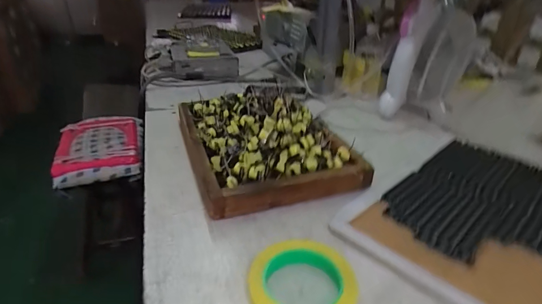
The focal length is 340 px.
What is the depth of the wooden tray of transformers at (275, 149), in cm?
58.3
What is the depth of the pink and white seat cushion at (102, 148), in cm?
114.5
